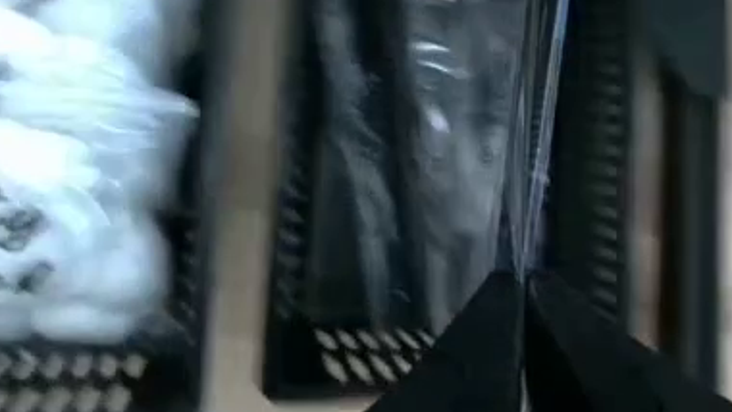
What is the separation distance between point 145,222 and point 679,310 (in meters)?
0.19

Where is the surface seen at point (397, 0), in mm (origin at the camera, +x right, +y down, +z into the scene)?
(12, -73, 223)

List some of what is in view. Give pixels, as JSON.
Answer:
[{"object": "thin shiny stick", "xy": [549, 16]}]

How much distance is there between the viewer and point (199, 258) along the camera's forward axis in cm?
18.7

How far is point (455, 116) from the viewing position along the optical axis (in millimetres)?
223

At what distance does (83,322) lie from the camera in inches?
6.87

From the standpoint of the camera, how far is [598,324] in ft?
0.26

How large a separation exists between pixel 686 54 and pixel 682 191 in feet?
0.17

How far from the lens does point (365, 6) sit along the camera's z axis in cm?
22.0

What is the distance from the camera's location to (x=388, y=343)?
8.32 inches

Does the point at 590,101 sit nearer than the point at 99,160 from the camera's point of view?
No

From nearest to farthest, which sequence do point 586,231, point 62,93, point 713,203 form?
point 62,93, point 586,231, point 713,203

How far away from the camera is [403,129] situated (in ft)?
0.72

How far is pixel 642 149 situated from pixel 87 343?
0.19 metres

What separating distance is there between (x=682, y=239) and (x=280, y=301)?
154 mm

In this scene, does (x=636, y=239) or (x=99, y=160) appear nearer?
(x=99, y=160)

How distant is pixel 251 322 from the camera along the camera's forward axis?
222 millimetres

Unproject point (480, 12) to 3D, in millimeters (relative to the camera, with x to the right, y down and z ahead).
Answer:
(42, -71, 226)
